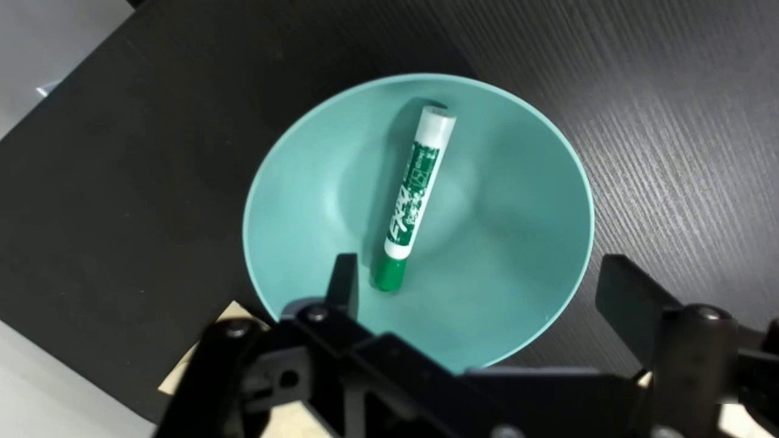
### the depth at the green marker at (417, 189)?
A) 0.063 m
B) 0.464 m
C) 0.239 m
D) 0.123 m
C

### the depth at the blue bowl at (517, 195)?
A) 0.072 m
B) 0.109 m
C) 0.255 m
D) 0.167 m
C

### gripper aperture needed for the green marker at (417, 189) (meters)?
0.016 m

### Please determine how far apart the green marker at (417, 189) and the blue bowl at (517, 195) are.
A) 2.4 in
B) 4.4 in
A

